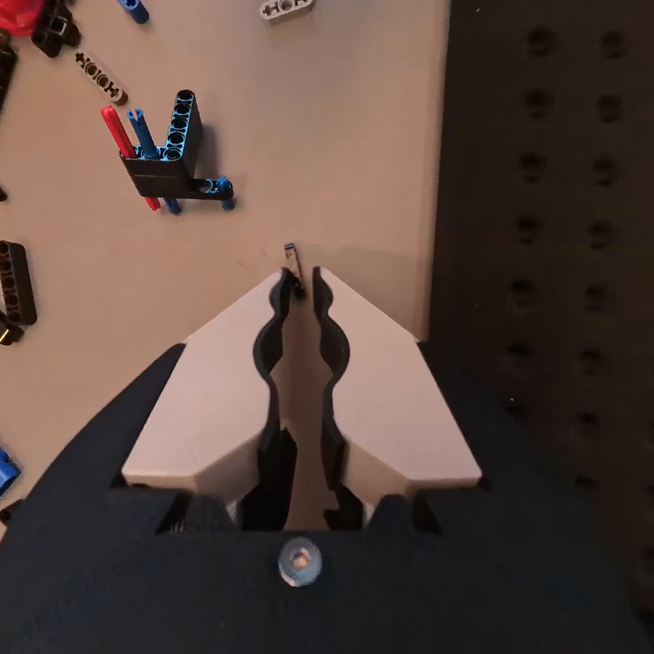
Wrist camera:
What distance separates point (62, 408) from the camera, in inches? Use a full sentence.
In camera coordinates, point (62, 408) has a depth of 6 in.
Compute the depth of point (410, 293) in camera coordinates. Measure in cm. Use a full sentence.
From the lens, point (410, 293) is about 15 cm away.
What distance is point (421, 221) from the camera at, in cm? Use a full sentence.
From where the picture was taken, point (421, 221) is about 15 cm away.
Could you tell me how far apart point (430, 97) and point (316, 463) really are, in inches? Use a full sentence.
The vector from point (430, 97) to point (316, 463) has a length of 6 in.
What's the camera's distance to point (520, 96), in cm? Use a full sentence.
From where the picture was taken, point (520, 96) is about 13 cm away.
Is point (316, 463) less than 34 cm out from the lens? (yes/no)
yes
